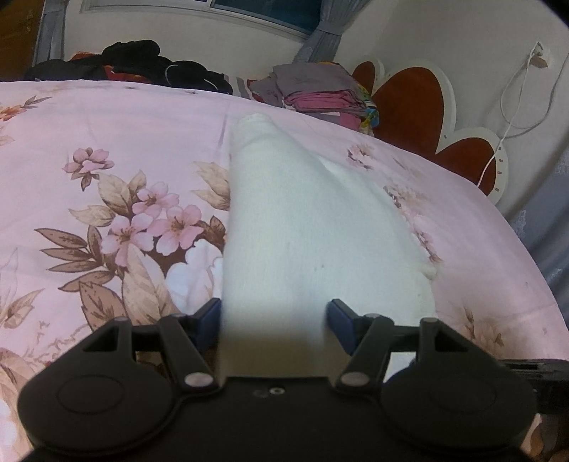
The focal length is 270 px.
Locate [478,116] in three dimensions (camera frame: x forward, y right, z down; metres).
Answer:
(0.858, 0.921, -0.582)

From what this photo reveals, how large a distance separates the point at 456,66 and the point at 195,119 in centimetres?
143.6

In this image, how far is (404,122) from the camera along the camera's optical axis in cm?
121.2

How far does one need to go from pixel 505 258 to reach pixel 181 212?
643 millimetres

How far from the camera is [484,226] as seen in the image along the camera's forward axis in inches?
19.68

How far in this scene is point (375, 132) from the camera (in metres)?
1.414

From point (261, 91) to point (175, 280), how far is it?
149.8 cm

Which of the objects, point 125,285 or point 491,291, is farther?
point 491,291

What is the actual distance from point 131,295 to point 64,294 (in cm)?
4.5

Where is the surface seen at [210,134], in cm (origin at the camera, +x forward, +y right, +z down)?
(29.6, -8.3, -13.0)

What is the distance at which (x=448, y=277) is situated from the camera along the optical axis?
29.4cm

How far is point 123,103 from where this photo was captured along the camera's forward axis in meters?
0.282

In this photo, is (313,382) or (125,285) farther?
(125,285)

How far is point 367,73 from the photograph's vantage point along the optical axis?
4.844 feet

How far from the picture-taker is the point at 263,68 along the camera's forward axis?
156.0 centimetres

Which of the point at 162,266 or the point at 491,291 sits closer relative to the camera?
the point at 162,266

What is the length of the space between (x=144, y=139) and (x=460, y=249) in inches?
18.62

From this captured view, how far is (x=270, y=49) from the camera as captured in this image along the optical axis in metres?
1.467

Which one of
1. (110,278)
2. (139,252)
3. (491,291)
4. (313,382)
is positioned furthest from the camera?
(491,291)

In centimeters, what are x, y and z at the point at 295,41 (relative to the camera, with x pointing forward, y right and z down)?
(145.6, 11.2, -140.1)

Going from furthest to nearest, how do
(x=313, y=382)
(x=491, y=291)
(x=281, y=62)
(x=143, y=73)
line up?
(x=281, y=62) > (x=143, y=73) > (x=491, y=291) > (x=313, y=382)

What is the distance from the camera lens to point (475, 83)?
0.846m
